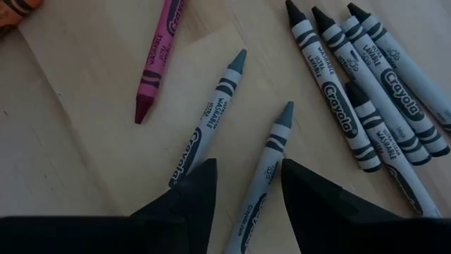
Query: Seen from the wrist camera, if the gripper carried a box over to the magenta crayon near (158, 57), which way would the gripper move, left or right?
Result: Left.
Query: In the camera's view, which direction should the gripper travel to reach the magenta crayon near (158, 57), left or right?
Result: Left.
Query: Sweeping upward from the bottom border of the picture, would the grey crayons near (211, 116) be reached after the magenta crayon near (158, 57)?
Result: No.
